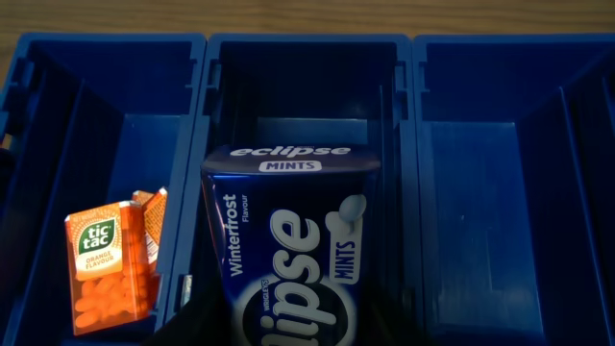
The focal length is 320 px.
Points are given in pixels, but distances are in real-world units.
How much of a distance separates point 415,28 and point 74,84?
0.242 m

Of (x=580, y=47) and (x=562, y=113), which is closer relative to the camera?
(x=580, y=47)

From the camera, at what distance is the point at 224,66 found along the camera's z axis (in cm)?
15.9

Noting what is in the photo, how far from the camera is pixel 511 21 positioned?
24.7 centimetres

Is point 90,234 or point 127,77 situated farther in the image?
point 127,77

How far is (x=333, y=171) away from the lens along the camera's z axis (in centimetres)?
6.3

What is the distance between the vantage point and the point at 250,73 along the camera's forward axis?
6.98 inches

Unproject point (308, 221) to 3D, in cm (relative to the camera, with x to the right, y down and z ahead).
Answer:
(0.1, 0.9, 6.6)

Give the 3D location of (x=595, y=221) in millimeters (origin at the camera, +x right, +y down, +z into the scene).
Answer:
(141, 22, 152)

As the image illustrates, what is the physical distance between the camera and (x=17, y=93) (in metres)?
0.155

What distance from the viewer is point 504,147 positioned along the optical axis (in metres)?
0.214

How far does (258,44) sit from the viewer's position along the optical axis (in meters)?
0.156

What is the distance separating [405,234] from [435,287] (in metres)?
0.023

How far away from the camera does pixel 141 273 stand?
0.544ft

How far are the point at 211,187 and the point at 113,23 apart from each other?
0.282 meters

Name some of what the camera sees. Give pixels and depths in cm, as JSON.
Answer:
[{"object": "blue tray", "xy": [307, 40], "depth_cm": 15.3}]

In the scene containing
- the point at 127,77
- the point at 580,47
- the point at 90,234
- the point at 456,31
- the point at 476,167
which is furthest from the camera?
the point at 456,31

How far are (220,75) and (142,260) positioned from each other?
0.106 m
